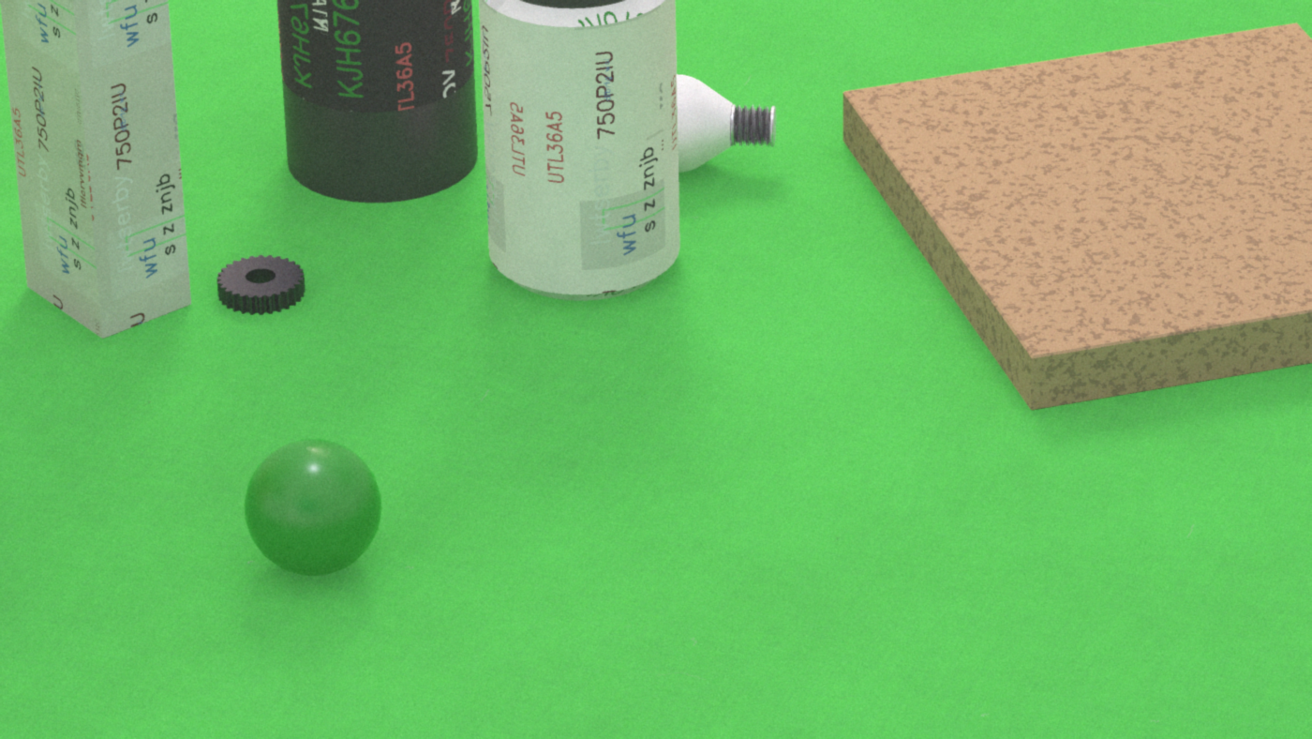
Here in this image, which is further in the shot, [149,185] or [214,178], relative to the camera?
[214,178]

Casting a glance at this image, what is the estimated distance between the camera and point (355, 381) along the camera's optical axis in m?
1.82

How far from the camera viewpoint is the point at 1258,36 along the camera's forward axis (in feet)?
6.54

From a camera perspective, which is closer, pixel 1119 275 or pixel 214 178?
pixel 1119 275

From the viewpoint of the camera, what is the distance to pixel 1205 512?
1.73m

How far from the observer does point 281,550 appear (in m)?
1.68

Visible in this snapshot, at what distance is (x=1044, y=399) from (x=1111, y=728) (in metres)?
0.20

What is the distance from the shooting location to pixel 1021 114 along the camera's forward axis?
76.34 inches

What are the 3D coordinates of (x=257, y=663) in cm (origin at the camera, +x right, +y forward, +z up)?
(-13.4, 165.7, -9.9)

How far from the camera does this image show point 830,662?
5.418 feet

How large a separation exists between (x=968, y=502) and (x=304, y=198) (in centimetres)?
34.0

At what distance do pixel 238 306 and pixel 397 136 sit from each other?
0.11 m

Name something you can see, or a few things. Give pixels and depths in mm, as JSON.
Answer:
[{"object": "gear", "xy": [260, 284], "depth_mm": 1865}]

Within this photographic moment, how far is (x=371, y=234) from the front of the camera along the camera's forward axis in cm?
191.3

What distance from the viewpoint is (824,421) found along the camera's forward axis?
1.79m

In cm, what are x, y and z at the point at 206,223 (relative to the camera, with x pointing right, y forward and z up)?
(-17.5, 192.3, 5.7)

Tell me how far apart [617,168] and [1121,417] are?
21.0 centimetres
